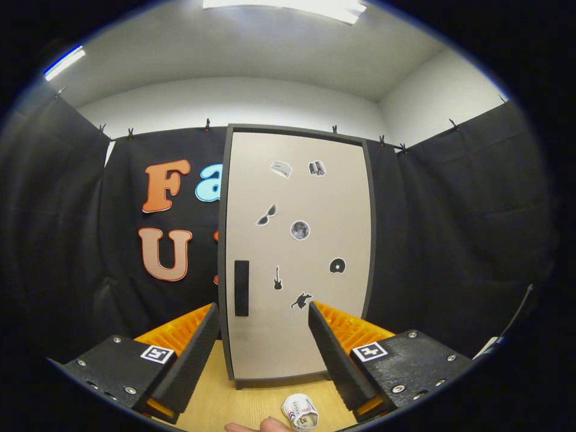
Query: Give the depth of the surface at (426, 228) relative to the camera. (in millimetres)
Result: Around 966 mm.
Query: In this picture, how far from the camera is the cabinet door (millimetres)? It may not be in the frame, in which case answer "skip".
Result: Roughly 401 mm.
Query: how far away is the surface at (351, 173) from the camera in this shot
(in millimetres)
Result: About 454 mm.
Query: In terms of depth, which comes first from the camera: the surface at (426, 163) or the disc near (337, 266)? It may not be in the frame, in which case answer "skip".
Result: Should be the disc near (337, 266).
